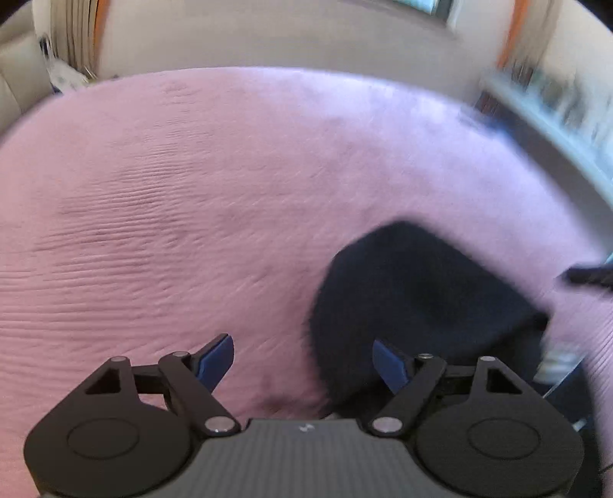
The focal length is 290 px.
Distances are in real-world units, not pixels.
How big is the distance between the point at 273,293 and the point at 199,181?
222mm

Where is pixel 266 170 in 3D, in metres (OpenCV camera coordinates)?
(-0.064, -0.161, 0.426)

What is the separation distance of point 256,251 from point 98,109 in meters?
0.736

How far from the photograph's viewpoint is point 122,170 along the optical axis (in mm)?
390

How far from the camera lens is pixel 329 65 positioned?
1.316 metres

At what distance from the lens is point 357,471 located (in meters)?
0.044

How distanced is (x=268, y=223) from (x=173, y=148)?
0.265m

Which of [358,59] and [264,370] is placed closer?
[264,370]

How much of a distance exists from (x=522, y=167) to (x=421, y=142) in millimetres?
496

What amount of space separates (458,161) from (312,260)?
51.8 centimetres

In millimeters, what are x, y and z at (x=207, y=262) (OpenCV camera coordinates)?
(-110, -13, 307)

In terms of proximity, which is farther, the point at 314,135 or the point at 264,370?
the point at 314,135

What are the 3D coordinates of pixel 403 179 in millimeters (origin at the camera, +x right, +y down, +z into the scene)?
(174, -170, 478)

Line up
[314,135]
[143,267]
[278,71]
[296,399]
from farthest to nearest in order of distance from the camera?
1. [278,71]
2. [314,135]
3. [143,267]
4. [296,399]

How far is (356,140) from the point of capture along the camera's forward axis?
54.5 cm

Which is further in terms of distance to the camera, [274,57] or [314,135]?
[274,57]

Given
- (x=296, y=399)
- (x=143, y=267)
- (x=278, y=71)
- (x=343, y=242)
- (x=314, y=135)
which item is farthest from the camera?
(x=278, y=71)

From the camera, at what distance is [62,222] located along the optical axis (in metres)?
0.307

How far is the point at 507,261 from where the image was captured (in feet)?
1.306

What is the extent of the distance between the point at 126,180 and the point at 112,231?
0.120 metres

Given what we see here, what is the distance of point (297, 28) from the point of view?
44.62 inches

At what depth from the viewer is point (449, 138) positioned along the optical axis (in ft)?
2.268

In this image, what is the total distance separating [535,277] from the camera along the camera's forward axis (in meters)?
0.392
